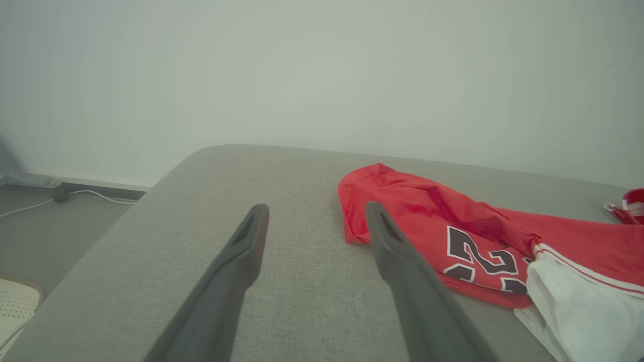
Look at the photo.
Are the camera and pixel x=269, y=282 separated by more than 20 cm?
Yep.
Are the camera and pixel x=128, y=230 separated by more than 20 cm?
Yep.
Are the camera and pixel x=181, y=164 separated by more than 60 cm?
Nope.
Are the camera and pixel x=194, y=174 separated by more than 30 cm?
Yep.
Are the camera and pixel x=276, y=309 separated by more than 30 cm?
Nope.
